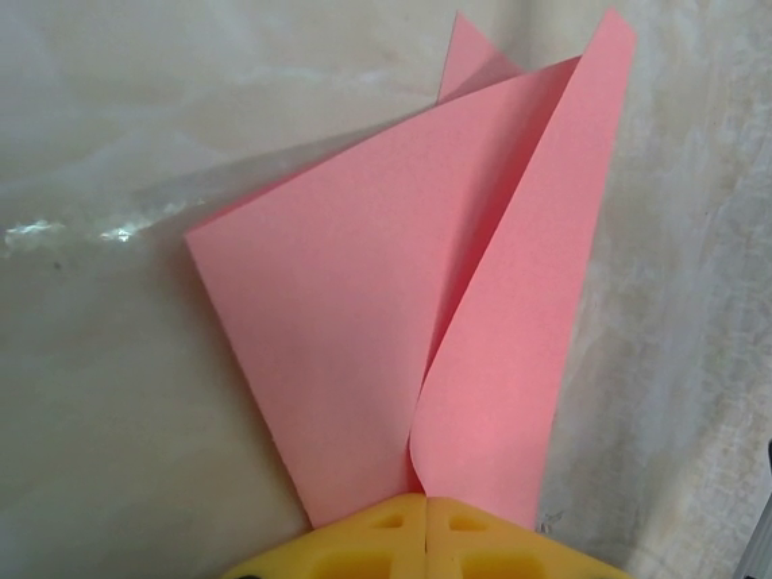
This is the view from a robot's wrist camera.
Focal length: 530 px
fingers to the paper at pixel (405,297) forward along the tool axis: 0.6 centimetres
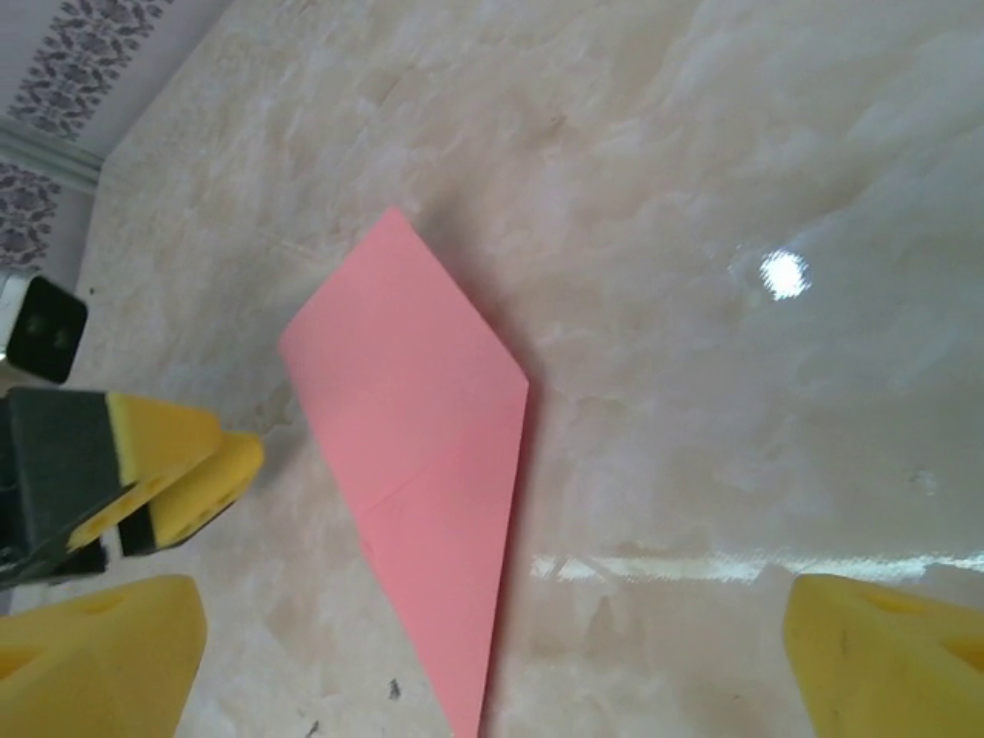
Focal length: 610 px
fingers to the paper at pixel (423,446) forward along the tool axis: 13.0 centimetres
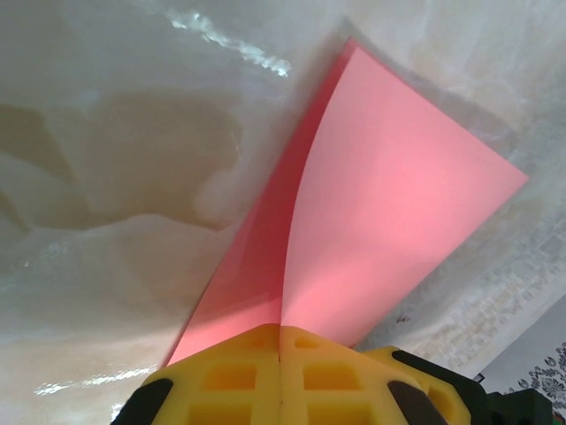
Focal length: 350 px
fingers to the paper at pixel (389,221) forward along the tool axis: 2.8 centimetres
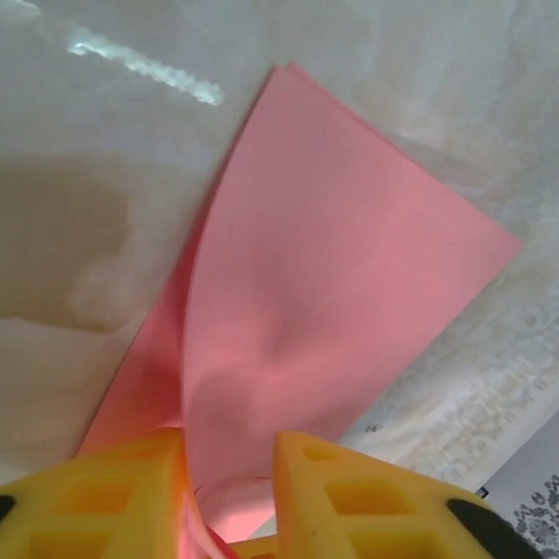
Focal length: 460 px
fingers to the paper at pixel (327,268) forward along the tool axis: 1.7 centimetres
